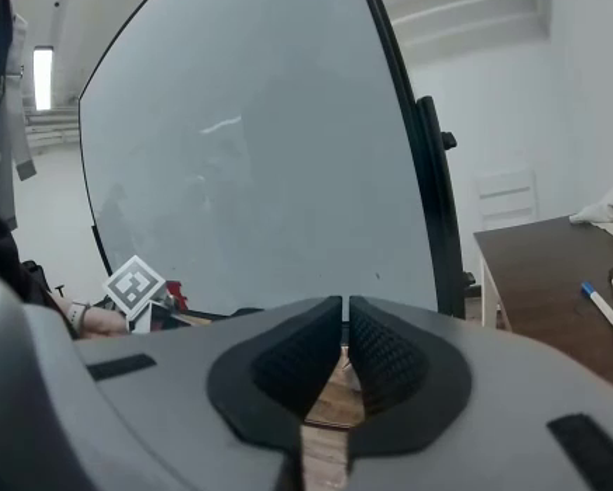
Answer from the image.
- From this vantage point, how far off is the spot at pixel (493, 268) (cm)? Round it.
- The camera is 43 cm from the spot at pixel (493, 268).
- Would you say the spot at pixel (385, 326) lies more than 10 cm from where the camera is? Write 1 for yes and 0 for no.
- 0
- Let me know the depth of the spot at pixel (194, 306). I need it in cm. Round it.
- I'd say 55 cm.
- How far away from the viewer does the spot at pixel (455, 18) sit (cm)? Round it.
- That's 58 cm.
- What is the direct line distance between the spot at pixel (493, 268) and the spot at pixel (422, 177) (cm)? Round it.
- About 42 cm apart.
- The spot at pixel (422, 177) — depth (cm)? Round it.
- Its depth is about 23 cm.
